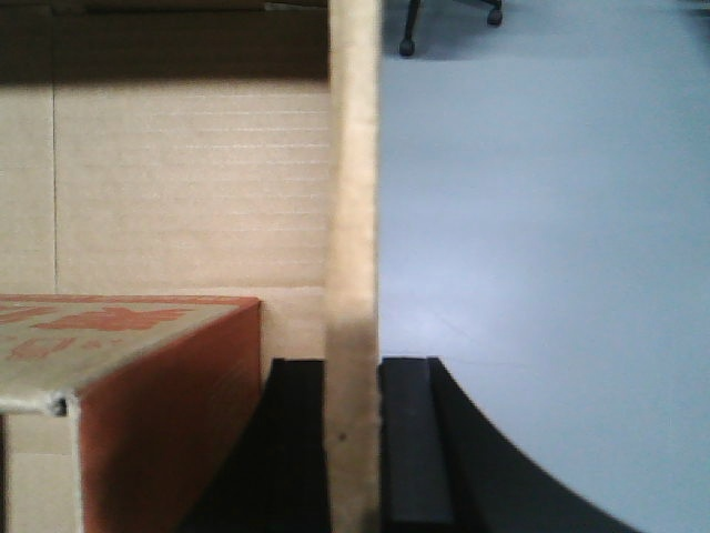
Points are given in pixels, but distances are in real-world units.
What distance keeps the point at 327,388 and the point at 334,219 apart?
0.091 feet

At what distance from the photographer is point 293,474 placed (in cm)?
7.9

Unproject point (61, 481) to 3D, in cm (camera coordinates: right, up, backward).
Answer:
(-13.8, -11.0, -26.1)

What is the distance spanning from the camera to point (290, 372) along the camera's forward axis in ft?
0.34

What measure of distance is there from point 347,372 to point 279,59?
21.5 cm

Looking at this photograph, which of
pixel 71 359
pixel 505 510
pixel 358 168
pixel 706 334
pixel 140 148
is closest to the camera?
pixel 505 510

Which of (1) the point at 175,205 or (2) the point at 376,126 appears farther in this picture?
(1) the point at 175,205

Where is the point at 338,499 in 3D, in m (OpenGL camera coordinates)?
(-0.002, -0.035, -0.078)

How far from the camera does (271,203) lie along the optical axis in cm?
26.3

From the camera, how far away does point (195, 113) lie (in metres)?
0.26

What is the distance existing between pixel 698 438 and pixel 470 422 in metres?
1.50

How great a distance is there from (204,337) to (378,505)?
10.9cm

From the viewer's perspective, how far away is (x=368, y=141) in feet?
0.31

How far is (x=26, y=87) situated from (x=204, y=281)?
13.1cm

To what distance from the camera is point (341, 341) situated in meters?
0.09

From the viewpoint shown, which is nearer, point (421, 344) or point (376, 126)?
point (376, 126)

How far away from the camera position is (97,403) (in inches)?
5.25

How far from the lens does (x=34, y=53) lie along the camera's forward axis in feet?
0.89

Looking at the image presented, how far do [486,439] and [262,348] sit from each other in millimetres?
196

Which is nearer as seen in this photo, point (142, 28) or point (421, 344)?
point (142, 28)

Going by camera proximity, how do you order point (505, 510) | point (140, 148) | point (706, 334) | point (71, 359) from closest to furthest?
1. point (505, 510)
2. point (71, 359)
3. point (140, 148)
4. point (706, 334)

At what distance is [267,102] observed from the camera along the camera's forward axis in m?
0.26

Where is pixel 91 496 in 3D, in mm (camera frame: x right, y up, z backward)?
(-68, -65, -144)
